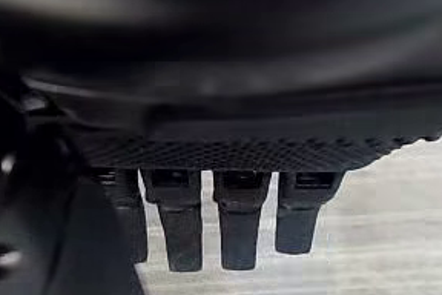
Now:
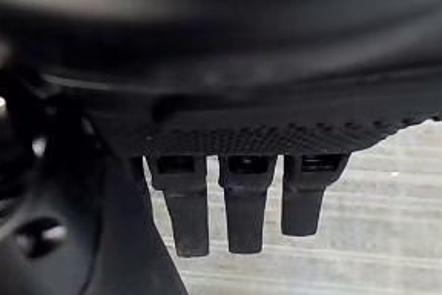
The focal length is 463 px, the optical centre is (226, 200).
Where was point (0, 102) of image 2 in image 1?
moved
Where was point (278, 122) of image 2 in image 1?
on the gripper
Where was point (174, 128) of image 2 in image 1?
on the gripper
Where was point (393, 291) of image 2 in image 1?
[338, 247]
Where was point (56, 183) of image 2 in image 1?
on the gripper
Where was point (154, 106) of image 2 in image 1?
on the gripper
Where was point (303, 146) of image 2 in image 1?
on the gripper
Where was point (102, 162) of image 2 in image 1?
on the gripper
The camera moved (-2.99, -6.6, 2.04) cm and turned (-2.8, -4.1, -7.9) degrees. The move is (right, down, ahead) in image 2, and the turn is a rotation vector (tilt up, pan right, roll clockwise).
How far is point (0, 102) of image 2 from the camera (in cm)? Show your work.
In image 1: it moved, so can't triangulate
Depth ≈ 5.5 cm
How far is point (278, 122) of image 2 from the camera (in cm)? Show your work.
In image 1: it moves with the camera, so can't triangulate
Depth ≈ 8.4 cm
